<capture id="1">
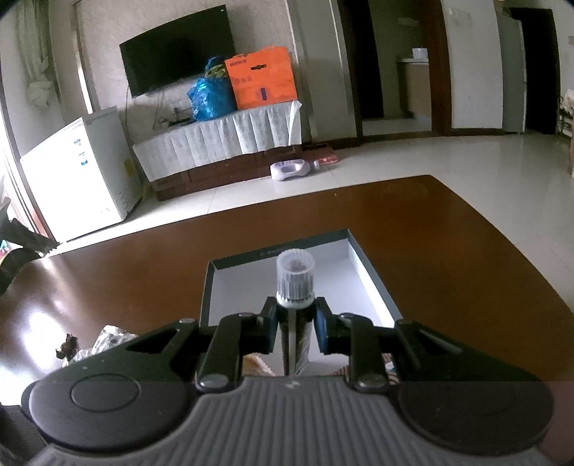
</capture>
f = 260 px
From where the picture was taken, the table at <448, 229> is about 1.2 feet away.
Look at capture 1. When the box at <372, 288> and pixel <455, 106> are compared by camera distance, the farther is pixel <455, 106>.
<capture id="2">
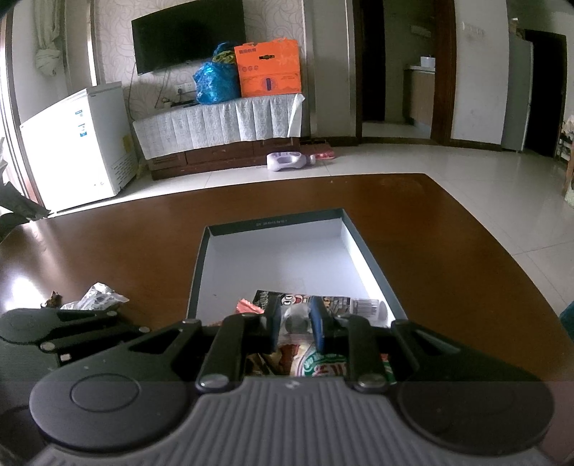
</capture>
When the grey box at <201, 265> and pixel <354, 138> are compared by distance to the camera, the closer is the grey box at <201, 265>.
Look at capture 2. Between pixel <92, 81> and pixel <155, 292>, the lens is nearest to pixel <155, 292>.
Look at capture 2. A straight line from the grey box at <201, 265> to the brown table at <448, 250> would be 1.0 feet long.
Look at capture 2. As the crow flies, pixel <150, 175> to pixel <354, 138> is 6.1 feet.
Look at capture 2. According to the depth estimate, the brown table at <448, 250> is 1.1 feet from the camera.
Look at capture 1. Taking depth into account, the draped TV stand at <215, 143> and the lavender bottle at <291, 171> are 1.9 feet apart.
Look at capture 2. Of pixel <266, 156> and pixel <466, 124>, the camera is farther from pixel <466, 124>.
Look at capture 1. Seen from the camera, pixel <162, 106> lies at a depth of 6.4 feet.
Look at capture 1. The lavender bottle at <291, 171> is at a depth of 6.0 feet.
